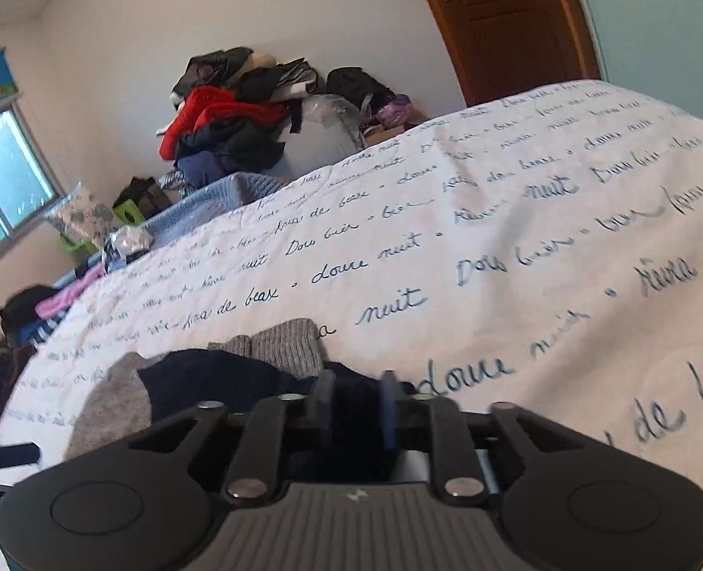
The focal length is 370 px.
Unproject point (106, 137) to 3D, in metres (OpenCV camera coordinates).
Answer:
(-1.888, -1.150, 2.223)

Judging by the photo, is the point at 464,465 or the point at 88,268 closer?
the point at 464,465

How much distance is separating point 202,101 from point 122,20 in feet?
4.42

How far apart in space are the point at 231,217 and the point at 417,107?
1870 millimetres

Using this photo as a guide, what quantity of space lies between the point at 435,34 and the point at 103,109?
2388 mm

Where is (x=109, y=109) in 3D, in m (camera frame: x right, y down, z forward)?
(-1.812, -1.323, 2.098)

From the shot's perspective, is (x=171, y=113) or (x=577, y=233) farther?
(x=171, y=113)

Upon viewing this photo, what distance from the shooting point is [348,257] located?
30.9cm

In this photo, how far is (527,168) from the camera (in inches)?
11.24

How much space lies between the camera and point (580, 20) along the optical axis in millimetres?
800

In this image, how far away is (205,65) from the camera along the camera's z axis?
158.3 centimetres

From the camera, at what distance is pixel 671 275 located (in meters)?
0.14

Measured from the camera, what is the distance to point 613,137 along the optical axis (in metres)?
0.27

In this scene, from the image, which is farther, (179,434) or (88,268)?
(88,268)

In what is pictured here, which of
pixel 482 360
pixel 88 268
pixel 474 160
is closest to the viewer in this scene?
pixel 482 360

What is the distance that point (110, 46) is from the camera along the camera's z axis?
5.929ft

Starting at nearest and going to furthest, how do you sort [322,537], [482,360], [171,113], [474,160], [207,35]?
[322,537] < [482,360] < [474,160] < [207,35] < [171,113]

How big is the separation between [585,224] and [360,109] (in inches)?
71.80

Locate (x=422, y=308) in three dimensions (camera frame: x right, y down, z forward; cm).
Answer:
(4.3, 1.4, 21.9)

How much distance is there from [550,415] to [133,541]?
14.6 cm

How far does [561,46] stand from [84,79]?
3323mm

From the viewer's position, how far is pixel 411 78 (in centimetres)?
195.6

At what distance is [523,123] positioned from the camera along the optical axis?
368mm
